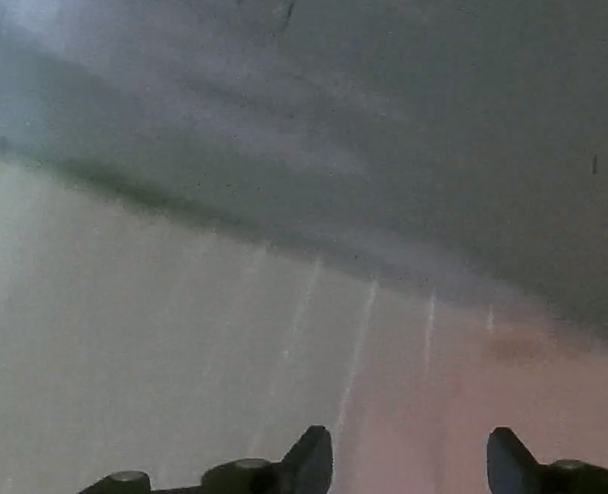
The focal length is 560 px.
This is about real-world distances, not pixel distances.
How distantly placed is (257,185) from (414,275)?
100 mm

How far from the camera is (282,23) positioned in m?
0.230

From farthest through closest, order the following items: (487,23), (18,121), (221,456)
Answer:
1. (18,121)
2. (221,456)
3. (487,23)

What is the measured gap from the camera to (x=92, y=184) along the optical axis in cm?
36.6

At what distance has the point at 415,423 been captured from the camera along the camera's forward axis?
0.885ft

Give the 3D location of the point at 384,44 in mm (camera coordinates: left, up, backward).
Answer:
(-30, 83, -218)

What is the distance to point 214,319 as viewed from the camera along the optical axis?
0.311 meters

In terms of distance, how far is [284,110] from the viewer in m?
0.262

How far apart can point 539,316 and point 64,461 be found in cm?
26.7

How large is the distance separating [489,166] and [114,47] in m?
0.199

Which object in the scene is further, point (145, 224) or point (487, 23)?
point (145, 224)

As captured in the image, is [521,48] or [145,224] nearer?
[521,48]

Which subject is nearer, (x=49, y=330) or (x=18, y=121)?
(x=49, y=330)

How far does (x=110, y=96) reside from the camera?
0.968 feet

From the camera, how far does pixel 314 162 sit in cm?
27.8

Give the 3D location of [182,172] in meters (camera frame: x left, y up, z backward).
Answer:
(0.071, 0.044, -0.319)

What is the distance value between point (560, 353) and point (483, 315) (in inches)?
2.17

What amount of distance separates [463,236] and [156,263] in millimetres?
183

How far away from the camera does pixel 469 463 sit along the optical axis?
25.3cm

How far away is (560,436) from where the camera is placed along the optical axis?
0.265m

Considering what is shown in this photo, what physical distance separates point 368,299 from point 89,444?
17.7 cm

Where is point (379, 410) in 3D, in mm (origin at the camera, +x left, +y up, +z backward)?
(-37, -83, -275)

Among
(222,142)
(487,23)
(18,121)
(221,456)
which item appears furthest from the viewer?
(18,121)
